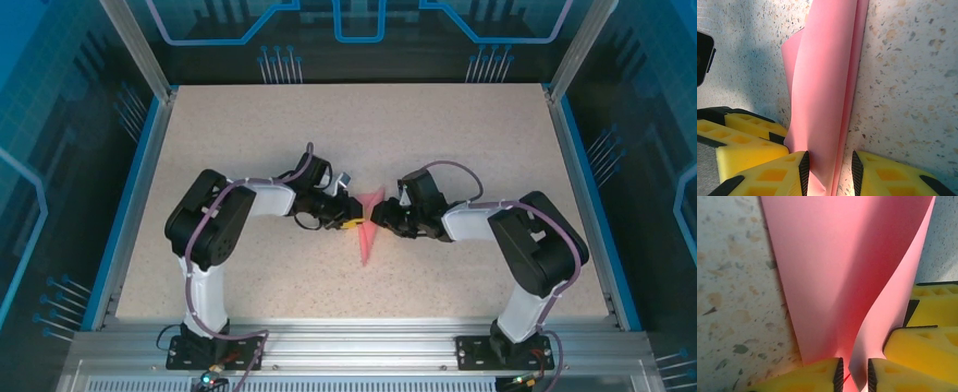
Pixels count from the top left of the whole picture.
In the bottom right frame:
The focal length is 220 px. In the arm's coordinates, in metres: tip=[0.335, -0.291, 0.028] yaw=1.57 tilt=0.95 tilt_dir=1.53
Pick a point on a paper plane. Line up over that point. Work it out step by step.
Paper plane: at (841, 252)
Where the gripper would land: (855, 368)
Gap right in the picture ≈ 0.006 m (measured in the arm's xy plane; from this camera angle, the point appears left of the landing spot)
Gap up in the picture ≈ 0.047 m
Picture right, in the arm's axes = (cos(yaw), sin(yaw)) = (cos(1.57), sin(1.57)) = (0.001, 1.000)
Picture up, in the arm's axes = (-sin(yaw), cos(yaw)) = (-1.000, 0.001)
Move = gap right × picture right + gap up × picture up = 0.006 × (0.001, 1.000) + 0.047 × (-1.000, 0.001) = (-0.047, 0.006) m
Target = tip + move = (0.335, -0.291) + (-0.047, 0.006) = (0.288, -0.285) m
Distance to move = √((-0.047)² + 0.006²) = 0.047 m
Lined up to begin with (within 0.02 m)? 0.047 ≥ 0.02, so no
